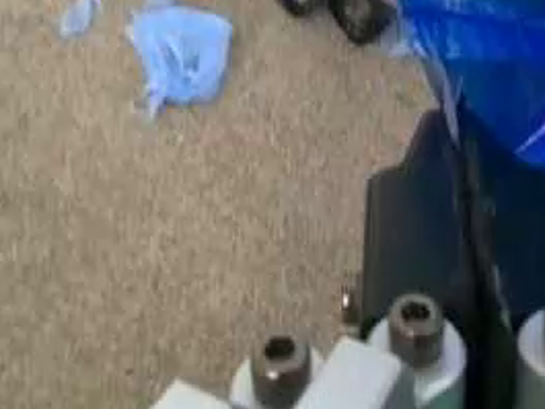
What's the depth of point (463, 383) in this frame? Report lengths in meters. 0.087 m
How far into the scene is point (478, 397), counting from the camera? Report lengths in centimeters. 9.6 cm
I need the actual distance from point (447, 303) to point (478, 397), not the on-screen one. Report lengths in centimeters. 1.2 cm
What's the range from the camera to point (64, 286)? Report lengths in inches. 14.3 in
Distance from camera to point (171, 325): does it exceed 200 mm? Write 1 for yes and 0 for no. 1
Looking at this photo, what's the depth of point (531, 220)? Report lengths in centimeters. 10.5 cm
